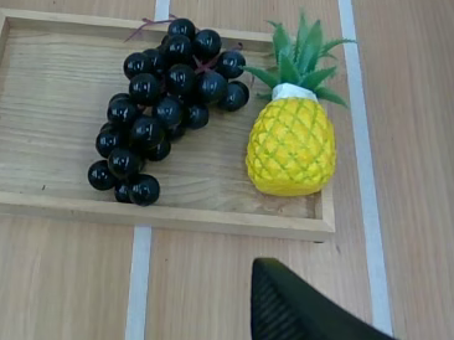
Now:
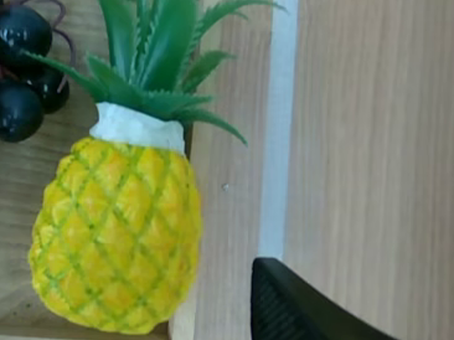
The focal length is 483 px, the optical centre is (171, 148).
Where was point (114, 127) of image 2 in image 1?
[287, 92]
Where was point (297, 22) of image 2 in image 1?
[360, 68]
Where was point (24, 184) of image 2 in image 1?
[225, 145]
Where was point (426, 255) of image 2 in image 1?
out of view
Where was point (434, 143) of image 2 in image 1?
out of view
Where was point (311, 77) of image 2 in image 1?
[374, 95]
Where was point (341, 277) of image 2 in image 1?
[414, 203]
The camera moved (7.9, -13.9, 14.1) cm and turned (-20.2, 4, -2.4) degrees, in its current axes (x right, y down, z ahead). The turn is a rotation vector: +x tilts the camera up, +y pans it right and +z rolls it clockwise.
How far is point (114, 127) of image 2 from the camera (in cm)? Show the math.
In image 1: (287, 92)
Lens distortion: small
With the camera's turn undone = (287, 92) rotated by (20.2, -4, 2.4) degrees = (268, -89)
Disparity in y = -89 - 127 = -216 px
Pixels from centre = -89 - 148 = -237 px
Depth = (focal length · move down - pixels from centre · move ahead) / disparity = (483 · (-13.9) - (-237) · 14.1) / (-216) = (-6713.7 - (-3341.7)) / (-216) = -3372 / (-216) = 15.6 cm
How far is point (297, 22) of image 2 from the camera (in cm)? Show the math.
In image 1: (360, 68)
Lens distortion: small
With the camera's turn undone = (360, 68) rotated by (20.2, -4, 2.4) degrees = (351, -113)
Disparity in y = -113 - 22 = -135 px
Pixels from centre = -113 - 148 = -261 px
Depth = (focal length · move down - pixels from centre · move ahead) / disparity = (483 · (-13.9) - (-261) · 14.1) / (-135) = (-6713.7 - (-3680.1)) / (-135) = -3033.6 / (-135) = 22.5 cm
